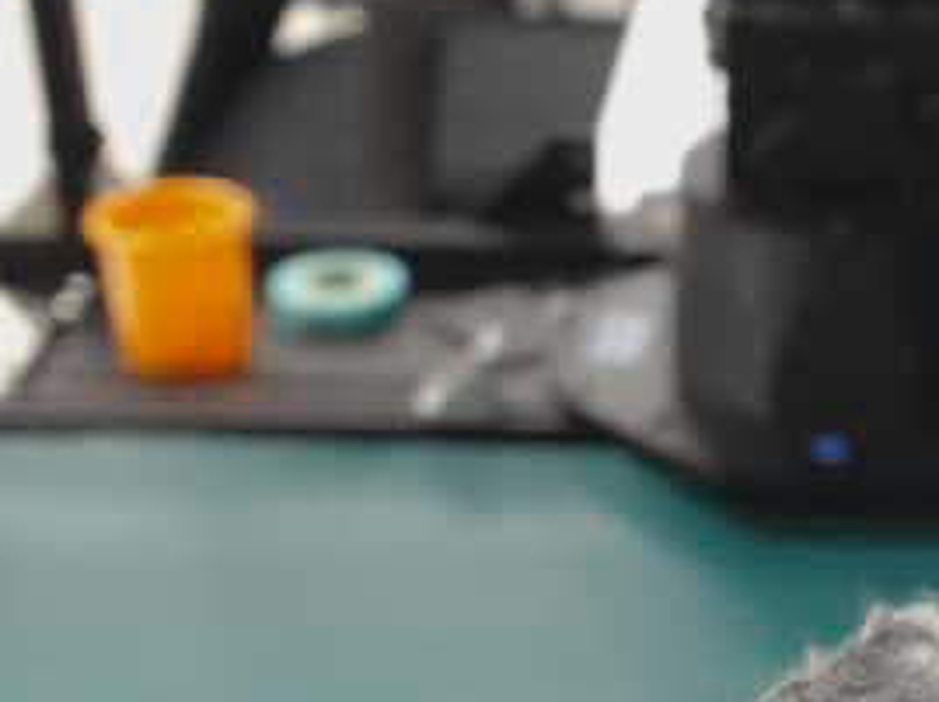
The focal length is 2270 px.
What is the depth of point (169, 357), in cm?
76.6
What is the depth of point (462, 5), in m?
1.426
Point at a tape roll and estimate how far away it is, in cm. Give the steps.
Pixel: (326, 291)
Endpoints: (267, 293), (406, 293)
Apparent size = 406 - 267 = 139 px
Actual size ~ 4.9 cm
Depth = focal length * actual size / apparent size = 2270 * 4.9 / 139 = 80.0 cm
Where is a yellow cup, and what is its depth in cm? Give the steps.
Pixel: (169, 239)
Endpoints: (102, 279), (253, 279)
Apparent size = 253 - 102 = 151 px
Actual size ~ 4.9 cm
Depth = focal length * actual size / apparent size = 2270 * 4.9 / 151 = 73.7 cm
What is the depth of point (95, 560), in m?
0.696
